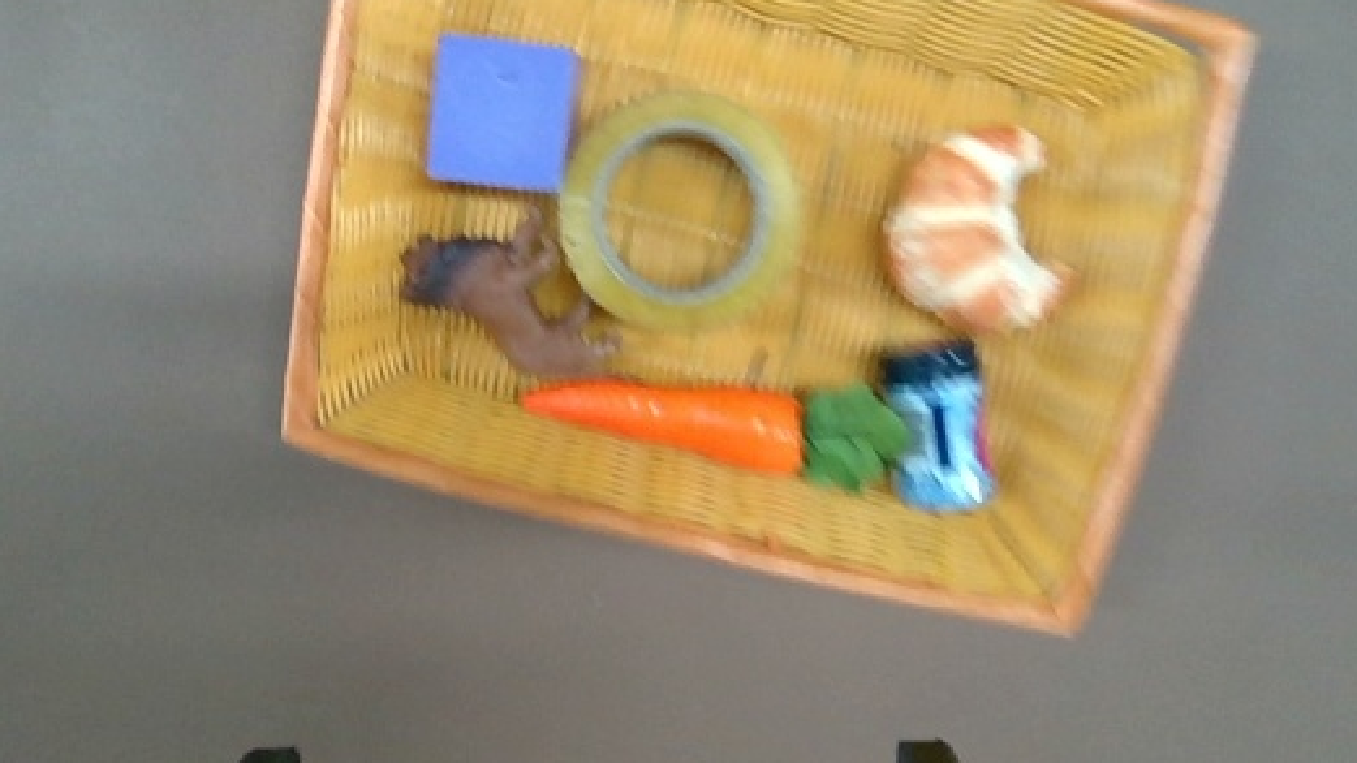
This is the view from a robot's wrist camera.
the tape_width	11.2 cm.
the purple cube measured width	6.1 cm.
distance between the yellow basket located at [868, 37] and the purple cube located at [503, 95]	17.6 cm.
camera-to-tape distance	46.8 cm.
